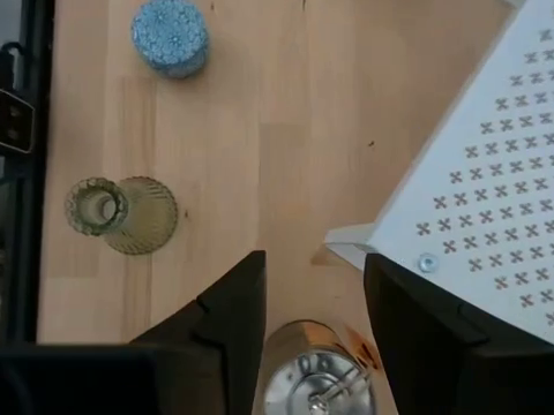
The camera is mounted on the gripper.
Q: Depth estimate for the stand at (540, 173), please. Tell me briefly.
A: Around 19.1 cm.
Q: Given 10 cm, is the silver holder at (315, 371) nearer the camera than that?
A: No.
Q: From where the camera is, is the spot at (485, 236) the more distant one compared to the spot at (204, 250)?
A: No.
Q: Can you measure the stand at (540, 173) to the silver holder at (315, 371)? Tell me briefly.
A: Around 17.5 cm, point to point.
Q: Depth to the spot at (171, 72), please. Tell me briefly.
A: Looks like 32.2 cm.
Q: What depth does the camera see the spot at (551, 269) at? Tell me briefly.
A: The depth is 18.6 cm.
Q: Camera distance of the spot at (42, 30)? Tell me briefly.
A: It's roughly 34.3 cm from the lens.
